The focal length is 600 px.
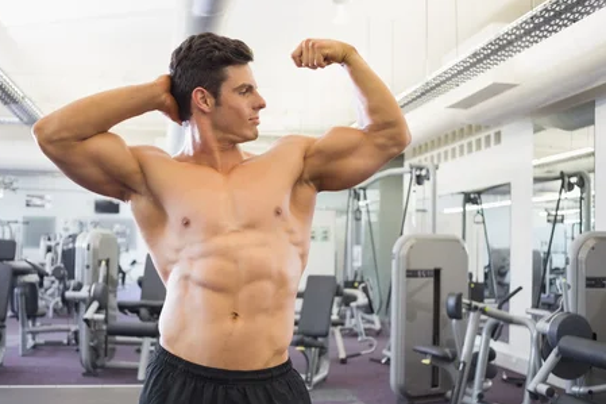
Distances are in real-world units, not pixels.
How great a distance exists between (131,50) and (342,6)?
252cm

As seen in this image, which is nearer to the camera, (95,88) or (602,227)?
(602,227)

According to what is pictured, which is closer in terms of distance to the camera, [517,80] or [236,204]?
[236,204]

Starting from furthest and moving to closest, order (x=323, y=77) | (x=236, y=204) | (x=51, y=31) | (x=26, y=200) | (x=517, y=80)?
(x=26, y=200)
(x=323, y=77)
(x=51, y=31)
(x=517, y=80)
(x=236, y=204)

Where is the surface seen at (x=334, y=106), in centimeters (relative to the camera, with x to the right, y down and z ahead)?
(38, -117, 747)

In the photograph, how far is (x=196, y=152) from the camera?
1.35 meters

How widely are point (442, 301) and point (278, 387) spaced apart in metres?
3.30

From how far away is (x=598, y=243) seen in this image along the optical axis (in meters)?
3.35

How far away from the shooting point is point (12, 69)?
6.43 m

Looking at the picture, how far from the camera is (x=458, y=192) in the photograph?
675 centimetres

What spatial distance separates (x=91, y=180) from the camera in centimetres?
126

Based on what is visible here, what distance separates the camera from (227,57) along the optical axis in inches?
50.6

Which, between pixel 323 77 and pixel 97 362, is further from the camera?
pixel 323 77

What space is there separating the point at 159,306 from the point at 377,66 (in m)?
3.09

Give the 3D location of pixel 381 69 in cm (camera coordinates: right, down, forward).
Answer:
(77, -131, 608)

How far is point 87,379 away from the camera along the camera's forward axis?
469cm

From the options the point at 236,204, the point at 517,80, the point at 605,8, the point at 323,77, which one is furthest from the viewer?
the point at 323,77

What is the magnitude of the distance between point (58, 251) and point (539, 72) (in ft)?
23.5

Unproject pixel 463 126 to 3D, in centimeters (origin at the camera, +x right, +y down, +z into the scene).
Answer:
(170, -80, 651)

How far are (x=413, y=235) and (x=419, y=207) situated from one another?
3.55m

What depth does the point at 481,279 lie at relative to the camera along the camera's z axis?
6313mm

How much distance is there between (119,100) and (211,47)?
0.22 meters

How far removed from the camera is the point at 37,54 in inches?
234
